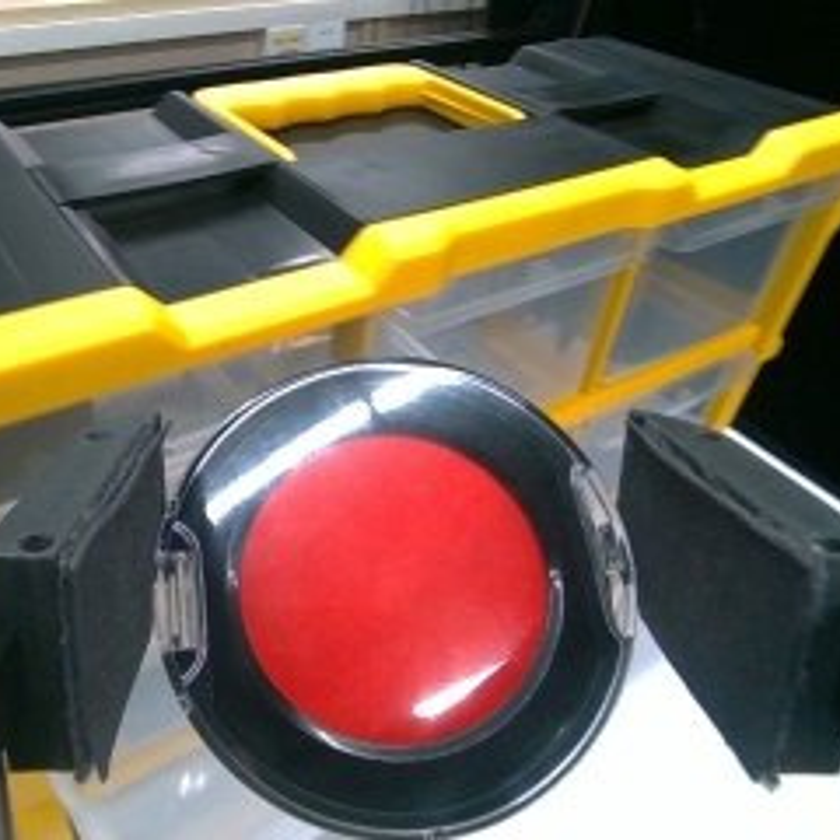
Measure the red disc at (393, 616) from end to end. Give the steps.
Real size ~ 3.3 cm
Edges: (393, 435), (393, 747)
Apparent size = 747 - 435 = 312 px
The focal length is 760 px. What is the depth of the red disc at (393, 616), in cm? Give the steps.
Distance = focal length * real size / apparent size = 760 * 3.3 / 312 = 8.0 cm
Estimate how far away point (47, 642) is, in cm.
6.8
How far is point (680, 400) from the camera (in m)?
0.356
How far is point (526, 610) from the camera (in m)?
0.080
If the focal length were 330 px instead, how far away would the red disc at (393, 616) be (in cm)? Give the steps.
Distance = focal length * real size / apparent size = 330 * 3.3 / 312 = 3.5 cm
